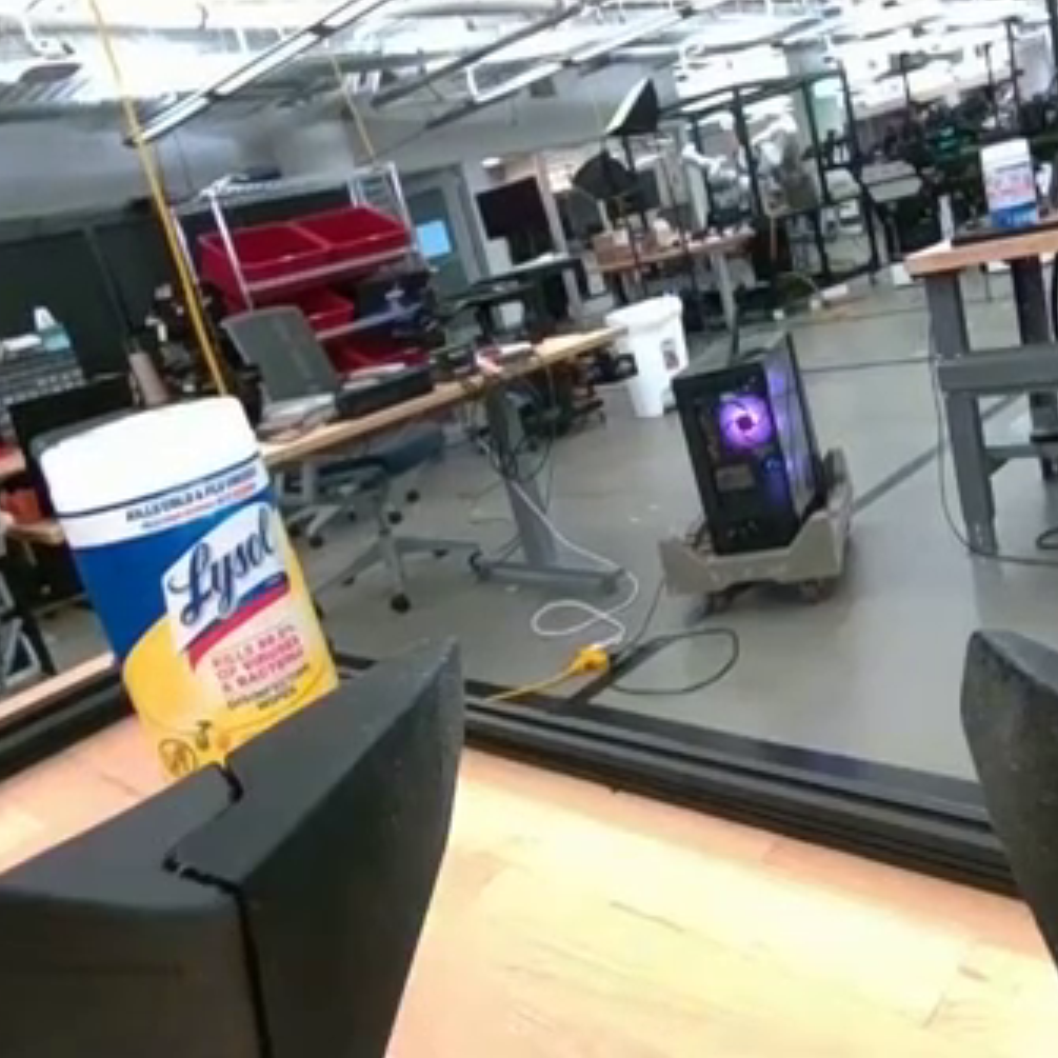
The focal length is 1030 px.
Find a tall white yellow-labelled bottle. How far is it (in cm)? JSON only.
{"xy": [153, 478], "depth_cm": 50.4}
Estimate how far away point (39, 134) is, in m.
4.478
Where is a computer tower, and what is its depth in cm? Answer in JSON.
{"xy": [743, 408], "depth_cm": 250.7}
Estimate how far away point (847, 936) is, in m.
0.349
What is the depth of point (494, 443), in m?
3.034
